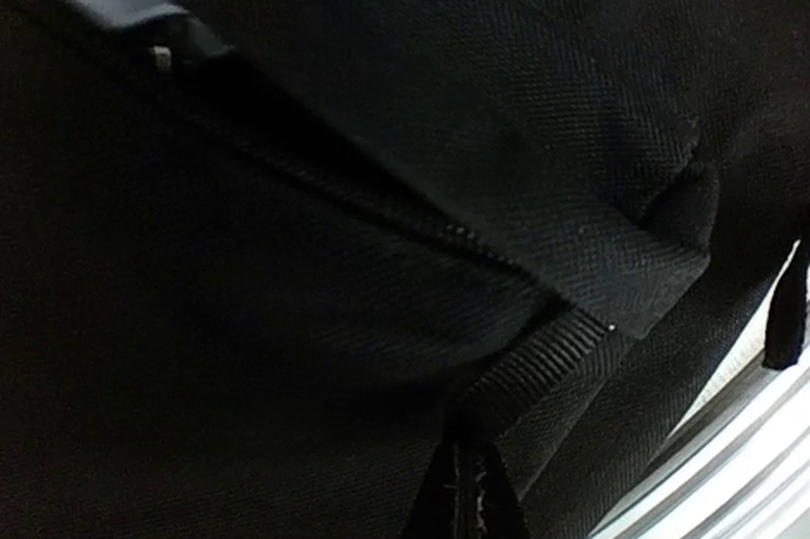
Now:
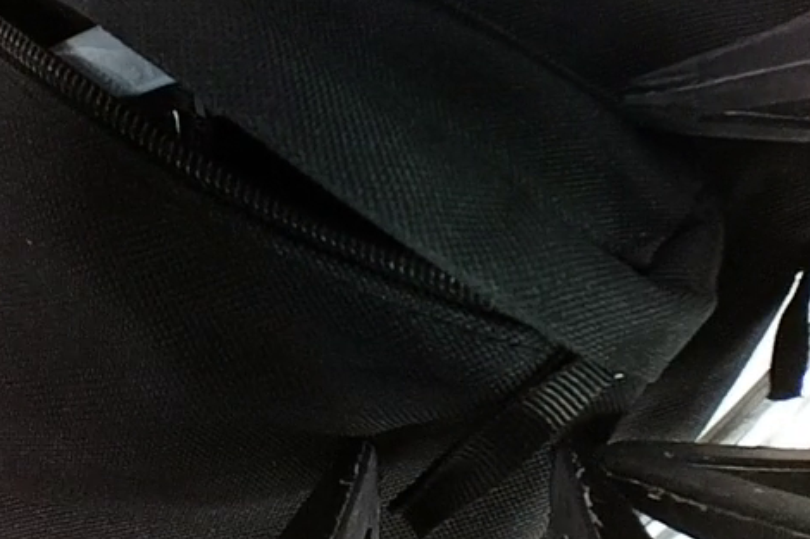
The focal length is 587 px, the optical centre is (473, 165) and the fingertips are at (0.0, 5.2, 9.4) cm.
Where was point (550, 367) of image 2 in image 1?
[540, 315]
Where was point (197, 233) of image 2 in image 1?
[177, 167]
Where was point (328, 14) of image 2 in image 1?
out of view
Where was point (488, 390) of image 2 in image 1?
[477, 337]
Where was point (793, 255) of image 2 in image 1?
[791, 220]
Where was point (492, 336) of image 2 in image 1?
[479, 280]
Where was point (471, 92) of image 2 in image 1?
[466, 34]
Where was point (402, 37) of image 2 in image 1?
out of view
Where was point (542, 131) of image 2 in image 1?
[535, 78]
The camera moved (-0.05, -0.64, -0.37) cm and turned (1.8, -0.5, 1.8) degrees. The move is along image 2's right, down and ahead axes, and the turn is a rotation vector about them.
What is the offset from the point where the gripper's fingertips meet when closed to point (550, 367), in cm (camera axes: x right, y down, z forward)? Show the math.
Match in image 1: (540, 315)
Lens distortion: too large to triangulate
Estimated depth ~ 9.8 cm
Right of the camera = (x - centre x) * depth / focal length = (550 - 473) * 9.8 / 587 = 1.3 cm
Down from the camera = (y - centre y) * depth / focal length = (367 - 165) * 9.8 / 587 = 3.4 cm
From the fingertips = (right, down, depth) - fingertips = (1.3, 3.4, 9.8) - (0.0, 5.2, 9.4) = (1.3, -1.8, 0.4) cm
Would closing now pinch that exact spot? maybe
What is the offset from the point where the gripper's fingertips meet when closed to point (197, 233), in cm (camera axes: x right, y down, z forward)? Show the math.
Match in image 1: (177, 167)
Lens distortion: too large to triangulate
Estimated depth ~ 8.6 cm
Right of the camera ~ -4.4 cm
Down from the camera ~ 1.1 cm
From the fingertips = (right, down, depth) - fingertips = (-4.4, 1.1, 8.6) - (0.0, 5.2, 9.4) = (-4.4, -4.1, -0.8) cm
Would closing now pinch that exact spot? no
